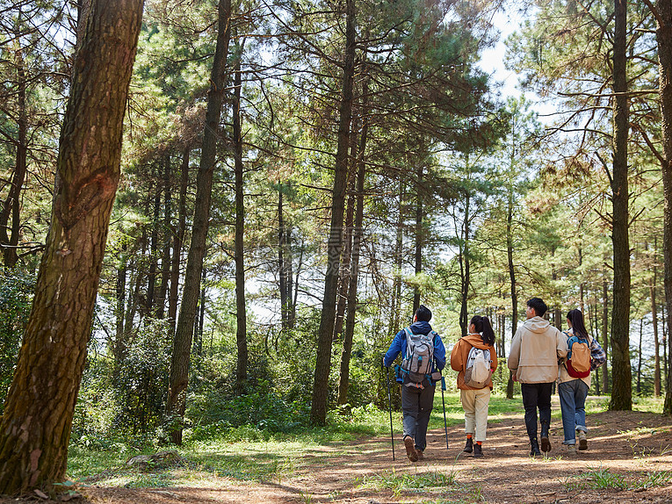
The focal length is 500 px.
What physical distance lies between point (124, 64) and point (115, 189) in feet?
3.30

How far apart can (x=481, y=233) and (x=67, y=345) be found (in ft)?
70.3

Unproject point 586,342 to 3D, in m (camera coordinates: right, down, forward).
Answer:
(3.26, 1.18, 6.55)

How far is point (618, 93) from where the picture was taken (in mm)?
9956

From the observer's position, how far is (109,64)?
394 cm

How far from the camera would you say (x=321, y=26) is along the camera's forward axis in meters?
12.2

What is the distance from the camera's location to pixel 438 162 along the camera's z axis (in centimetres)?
2237

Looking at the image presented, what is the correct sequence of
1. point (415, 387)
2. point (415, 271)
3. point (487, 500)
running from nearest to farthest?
point (487, 500), point (415, 387), point (415, 271)

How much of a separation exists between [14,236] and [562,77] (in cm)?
1419

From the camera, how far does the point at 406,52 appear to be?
10791 mm

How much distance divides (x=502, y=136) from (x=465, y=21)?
2844 mm

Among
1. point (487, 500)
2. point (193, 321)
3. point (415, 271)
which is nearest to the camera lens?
point (487, 500)

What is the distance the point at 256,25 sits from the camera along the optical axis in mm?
10264

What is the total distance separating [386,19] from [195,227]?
598 cm

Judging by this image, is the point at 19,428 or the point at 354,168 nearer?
the point at 19,428

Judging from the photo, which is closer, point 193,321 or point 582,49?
point 193,321

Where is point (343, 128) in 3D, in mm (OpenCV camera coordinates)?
(187, -2928, 11908)

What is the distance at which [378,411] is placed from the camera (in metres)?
14.1

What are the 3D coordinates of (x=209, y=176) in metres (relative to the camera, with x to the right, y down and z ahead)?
(-2.35, -1.41, 9.30)

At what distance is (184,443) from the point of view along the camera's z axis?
375 inches

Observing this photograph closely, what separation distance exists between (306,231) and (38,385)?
15626 millimetres

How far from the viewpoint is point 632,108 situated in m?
12.3

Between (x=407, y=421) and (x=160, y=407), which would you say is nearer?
(x=407, y=421)
